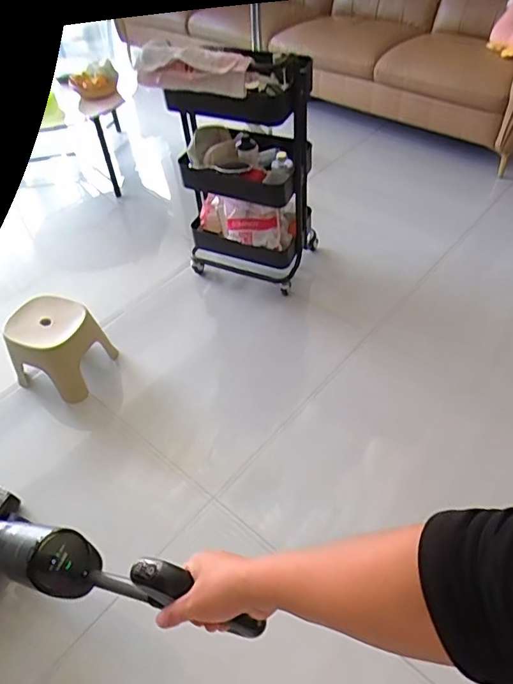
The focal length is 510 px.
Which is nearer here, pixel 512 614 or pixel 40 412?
pixel 512 614

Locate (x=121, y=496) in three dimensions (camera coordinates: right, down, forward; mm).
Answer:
(-415, 474, 1571)

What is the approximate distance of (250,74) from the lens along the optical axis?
4.668ft

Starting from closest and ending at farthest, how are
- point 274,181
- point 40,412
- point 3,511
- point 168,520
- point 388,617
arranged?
1. point 388,617
2. point 3,511
3. point 168,520
4. point 274,181
5. point 40,412

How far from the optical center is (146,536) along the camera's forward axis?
5.165 feet

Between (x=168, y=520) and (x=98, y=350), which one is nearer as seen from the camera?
(x=168, y=520)

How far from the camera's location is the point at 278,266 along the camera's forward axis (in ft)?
6.525

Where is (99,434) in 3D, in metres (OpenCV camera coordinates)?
(-0.479, 0.283, 1.556)

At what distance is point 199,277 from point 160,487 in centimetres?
97.4

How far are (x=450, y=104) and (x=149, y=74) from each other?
5.289 ft

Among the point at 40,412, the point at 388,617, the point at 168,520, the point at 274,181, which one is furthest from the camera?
the point at 40,412

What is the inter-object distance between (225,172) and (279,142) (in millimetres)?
247

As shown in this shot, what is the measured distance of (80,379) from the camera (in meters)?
1.708

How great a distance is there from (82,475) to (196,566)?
1.136m

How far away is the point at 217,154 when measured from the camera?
5.793 feet

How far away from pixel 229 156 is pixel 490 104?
4.461 ft

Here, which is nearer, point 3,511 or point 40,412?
point 3,511

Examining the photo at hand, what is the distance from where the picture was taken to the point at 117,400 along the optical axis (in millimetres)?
1939

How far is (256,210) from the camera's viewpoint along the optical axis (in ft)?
6.110

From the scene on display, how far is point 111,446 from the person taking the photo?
1.566 metres

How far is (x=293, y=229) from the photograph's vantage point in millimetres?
2009

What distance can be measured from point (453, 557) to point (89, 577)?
2.445ft

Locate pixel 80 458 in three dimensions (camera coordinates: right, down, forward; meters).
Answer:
(-0.533, 0.353, 1.551)
